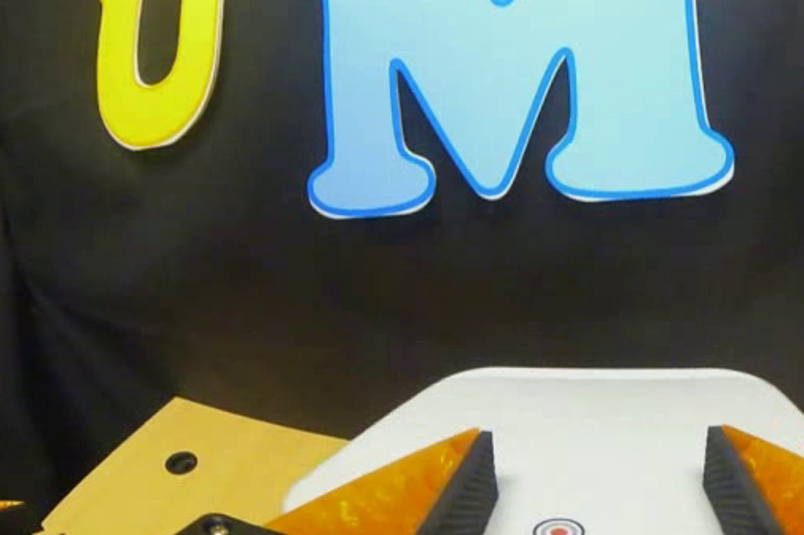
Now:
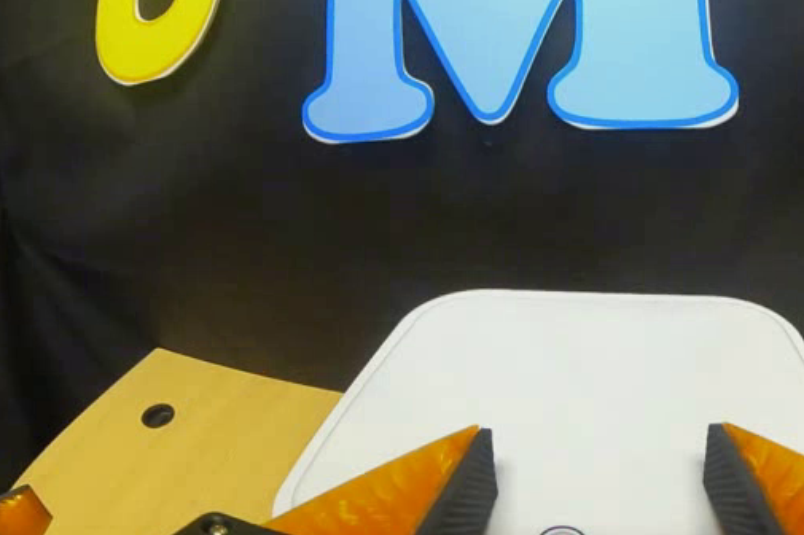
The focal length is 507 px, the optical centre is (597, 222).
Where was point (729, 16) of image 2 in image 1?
[723, 77]
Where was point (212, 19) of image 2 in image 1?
[213, 88]
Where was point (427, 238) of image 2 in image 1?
[437, 303]
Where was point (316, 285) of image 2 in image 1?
[332, 346]
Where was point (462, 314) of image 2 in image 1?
[475, 381]
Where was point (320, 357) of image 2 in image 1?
[338, 409]
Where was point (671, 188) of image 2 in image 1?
[671, 250]
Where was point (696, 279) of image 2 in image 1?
[700, 334]
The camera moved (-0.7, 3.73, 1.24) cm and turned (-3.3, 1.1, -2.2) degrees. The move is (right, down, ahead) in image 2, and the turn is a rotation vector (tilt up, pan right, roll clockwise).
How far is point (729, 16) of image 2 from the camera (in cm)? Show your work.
In image 1: (723, 77)
Lens distortion: too large to triangulate
Depth ≈ 35.9 cm
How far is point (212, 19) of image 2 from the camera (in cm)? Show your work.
In image 1: (213, 88)
Lens distortion: too large to triangulate
Depth ≈ 34.1 cm
